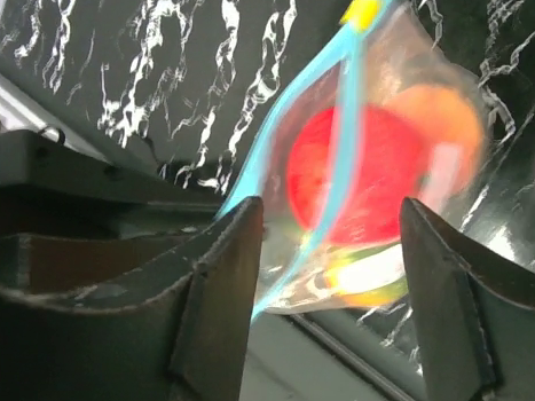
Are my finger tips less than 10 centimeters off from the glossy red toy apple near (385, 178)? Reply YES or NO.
YES
